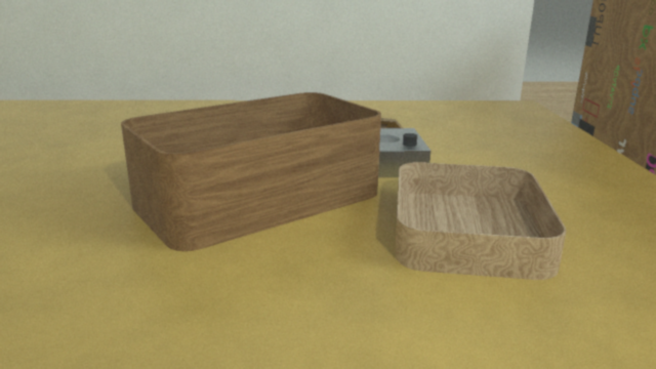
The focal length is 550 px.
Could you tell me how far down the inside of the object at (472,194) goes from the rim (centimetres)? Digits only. 3.3
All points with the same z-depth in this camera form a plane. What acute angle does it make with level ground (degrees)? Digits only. 68
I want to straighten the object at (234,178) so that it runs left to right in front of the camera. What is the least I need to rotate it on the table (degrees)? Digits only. 36
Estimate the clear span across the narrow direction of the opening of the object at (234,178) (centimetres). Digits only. 11.9
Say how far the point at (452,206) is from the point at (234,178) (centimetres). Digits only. 21.2
